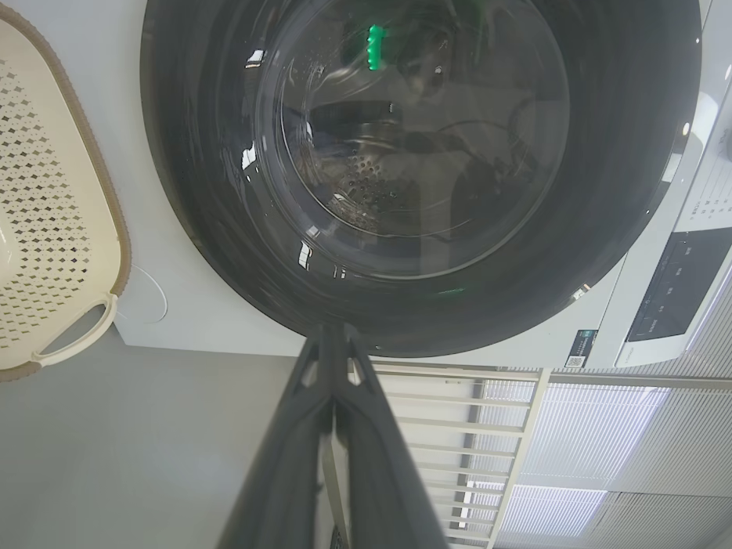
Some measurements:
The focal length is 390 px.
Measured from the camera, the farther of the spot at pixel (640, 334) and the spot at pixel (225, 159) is the spot at pixel (640, 334).
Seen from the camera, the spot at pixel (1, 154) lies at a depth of fourteen inches.
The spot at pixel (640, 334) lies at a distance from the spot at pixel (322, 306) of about fifteen inches.
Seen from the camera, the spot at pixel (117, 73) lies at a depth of thirteen inches.
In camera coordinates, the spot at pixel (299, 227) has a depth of seventeen inches.
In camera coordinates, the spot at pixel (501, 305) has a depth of sixteen inches.
